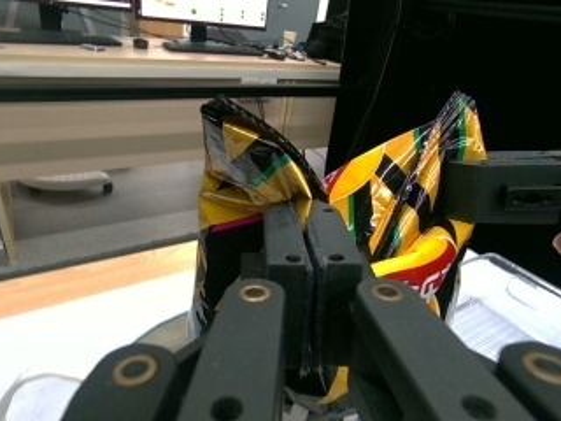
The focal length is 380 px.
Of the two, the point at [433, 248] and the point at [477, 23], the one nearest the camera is the point at [433, 248].
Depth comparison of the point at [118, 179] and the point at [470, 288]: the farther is the point at [118, 179].
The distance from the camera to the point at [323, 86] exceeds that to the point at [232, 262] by 1.29m.
